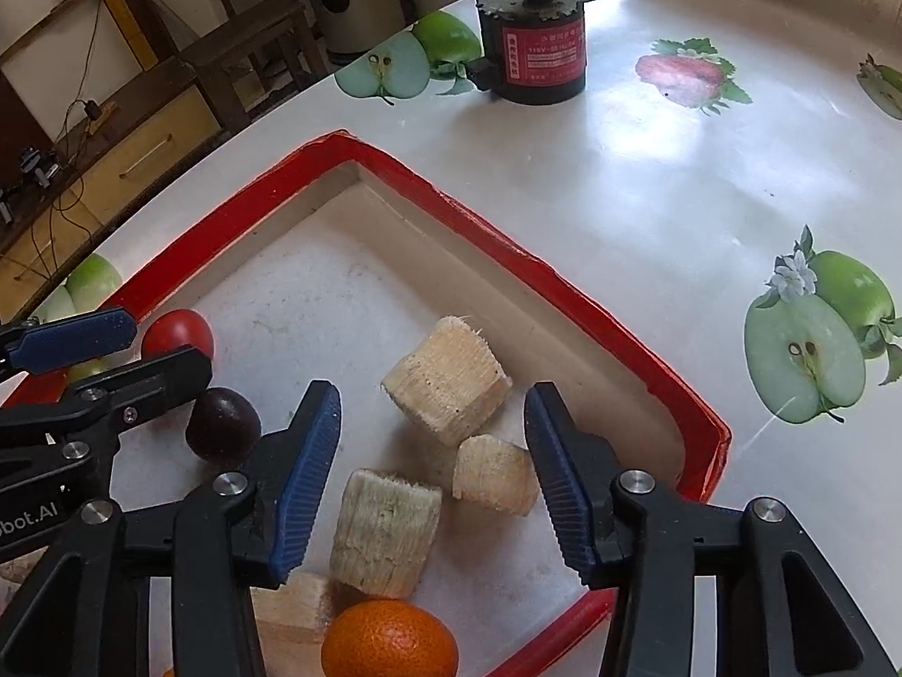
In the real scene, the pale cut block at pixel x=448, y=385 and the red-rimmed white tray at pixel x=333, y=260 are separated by 9.3 centimetres, point to point.
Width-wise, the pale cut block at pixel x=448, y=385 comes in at 3.1 centimetres.
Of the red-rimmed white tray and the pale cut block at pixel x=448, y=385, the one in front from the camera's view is the pale cut block.
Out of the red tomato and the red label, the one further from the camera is the red label.
